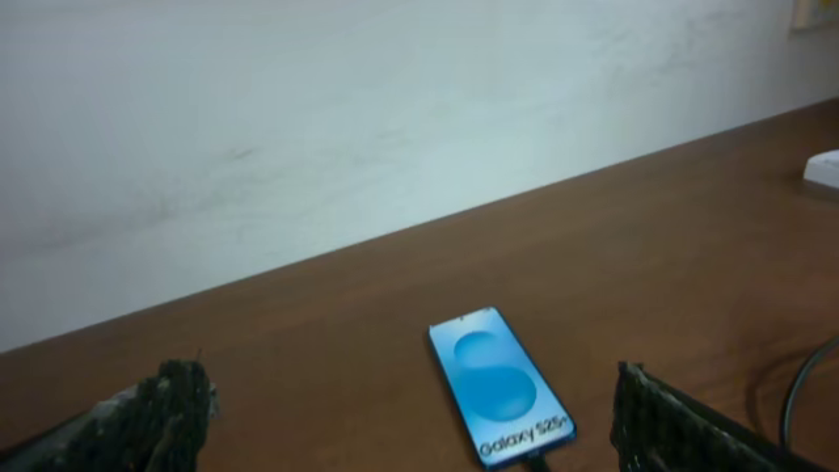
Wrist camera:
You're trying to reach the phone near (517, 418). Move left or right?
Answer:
right
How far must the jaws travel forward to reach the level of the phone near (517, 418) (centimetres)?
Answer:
15.8 cm
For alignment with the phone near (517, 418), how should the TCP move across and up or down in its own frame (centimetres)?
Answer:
7.4 cm right; 19.4 cm down
